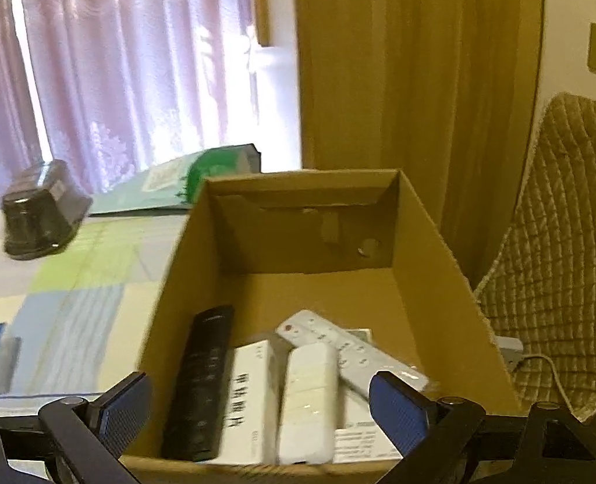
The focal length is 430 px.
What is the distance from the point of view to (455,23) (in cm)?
68.2

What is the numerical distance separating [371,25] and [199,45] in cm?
89.8

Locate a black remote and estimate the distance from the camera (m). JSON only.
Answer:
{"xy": [200, 383], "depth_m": 0.291}

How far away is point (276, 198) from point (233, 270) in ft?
0.361

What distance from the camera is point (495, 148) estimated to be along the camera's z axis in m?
0.832

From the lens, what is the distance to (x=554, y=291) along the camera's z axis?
0.684 metres

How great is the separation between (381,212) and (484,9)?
515 mm

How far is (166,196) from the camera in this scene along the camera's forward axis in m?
0.643

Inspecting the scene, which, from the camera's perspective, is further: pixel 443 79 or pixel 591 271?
pixel 443 79

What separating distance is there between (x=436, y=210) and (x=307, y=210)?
1.652ft

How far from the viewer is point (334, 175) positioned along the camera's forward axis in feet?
1.479

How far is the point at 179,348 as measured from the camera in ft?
1.027

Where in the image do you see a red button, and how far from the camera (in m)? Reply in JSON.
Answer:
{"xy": [292, 327], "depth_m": 0.388}

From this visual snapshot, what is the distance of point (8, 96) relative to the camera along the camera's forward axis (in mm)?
1283

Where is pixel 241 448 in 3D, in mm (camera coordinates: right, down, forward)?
(-34, 129, 251)

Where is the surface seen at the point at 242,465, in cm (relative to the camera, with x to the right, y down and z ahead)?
(-2.3, 10.1, 17.8)

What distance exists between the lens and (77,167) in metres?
1.496

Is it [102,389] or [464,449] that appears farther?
[102,389]

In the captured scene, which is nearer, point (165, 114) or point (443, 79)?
point (443, 79)
